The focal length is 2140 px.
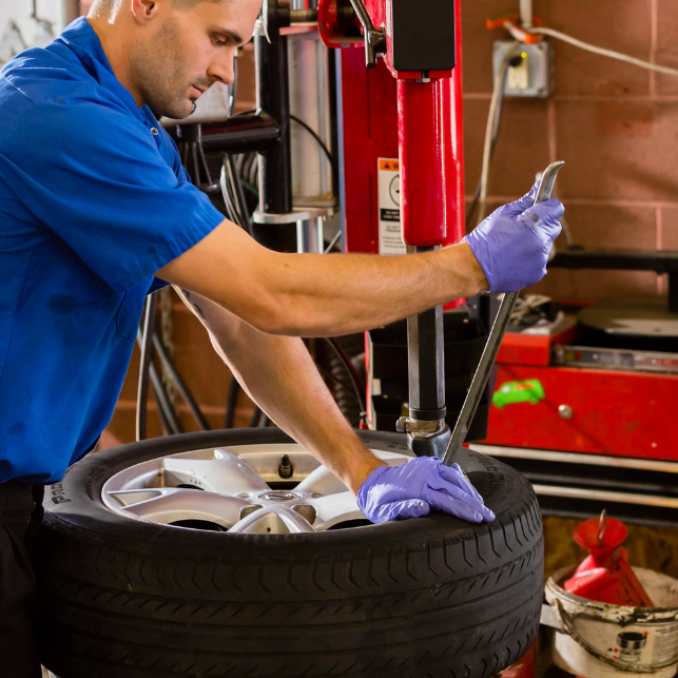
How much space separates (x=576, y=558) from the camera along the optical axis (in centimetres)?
503

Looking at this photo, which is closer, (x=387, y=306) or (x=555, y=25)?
(x=387, y=306)

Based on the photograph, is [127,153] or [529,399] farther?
[529,399]

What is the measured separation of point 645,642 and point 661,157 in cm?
139

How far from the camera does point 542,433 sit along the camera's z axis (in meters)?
4.37

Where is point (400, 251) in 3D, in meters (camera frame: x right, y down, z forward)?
(0.10, -0.14, 3.46)

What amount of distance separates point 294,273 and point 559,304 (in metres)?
2.58

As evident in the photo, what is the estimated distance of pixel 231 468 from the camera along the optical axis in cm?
315

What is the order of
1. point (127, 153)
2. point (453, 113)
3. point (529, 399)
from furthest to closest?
point (529, 399) → point (453, 113) → point (127, 153)

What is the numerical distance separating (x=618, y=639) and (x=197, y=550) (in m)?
1.94

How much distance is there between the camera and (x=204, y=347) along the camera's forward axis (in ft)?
19.3

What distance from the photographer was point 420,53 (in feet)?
8.04

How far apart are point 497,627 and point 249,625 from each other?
0.33 meters

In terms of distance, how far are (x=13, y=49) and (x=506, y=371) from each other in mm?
2317

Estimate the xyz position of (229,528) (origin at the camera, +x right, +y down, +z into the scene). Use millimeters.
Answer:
(-151, 261, 2944)

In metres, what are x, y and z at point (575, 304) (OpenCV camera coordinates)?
(0.55, -0.08, 4.98)

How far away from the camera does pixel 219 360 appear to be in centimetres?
584

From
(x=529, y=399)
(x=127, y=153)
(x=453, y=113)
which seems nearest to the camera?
(x=127, y=153)

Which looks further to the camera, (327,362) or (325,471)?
(327,362)

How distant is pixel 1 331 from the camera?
231 centimetres

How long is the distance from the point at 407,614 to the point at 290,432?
0.76 m

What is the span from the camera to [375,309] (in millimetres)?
2423

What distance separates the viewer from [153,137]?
8.64 ft
